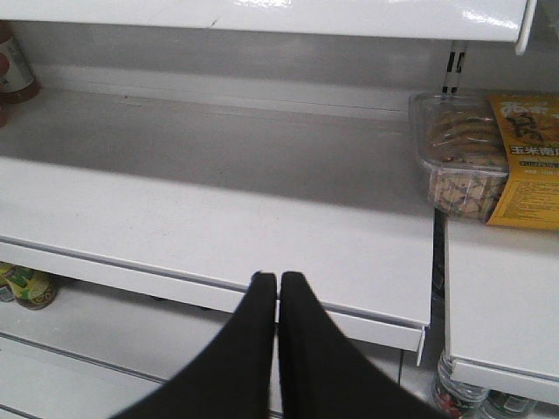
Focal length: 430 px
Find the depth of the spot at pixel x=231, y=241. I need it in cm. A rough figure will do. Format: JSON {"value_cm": 48}
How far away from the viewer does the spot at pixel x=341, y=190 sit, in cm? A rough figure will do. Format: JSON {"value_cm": 54}
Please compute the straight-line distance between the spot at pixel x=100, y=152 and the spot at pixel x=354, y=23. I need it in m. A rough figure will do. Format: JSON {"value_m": 0.52}
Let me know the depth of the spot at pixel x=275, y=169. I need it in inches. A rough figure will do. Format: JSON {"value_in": 23}
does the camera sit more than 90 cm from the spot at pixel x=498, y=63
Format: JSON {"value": false}
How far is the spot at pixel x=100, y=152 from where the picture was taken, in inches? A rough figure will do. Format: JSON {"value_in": 25}
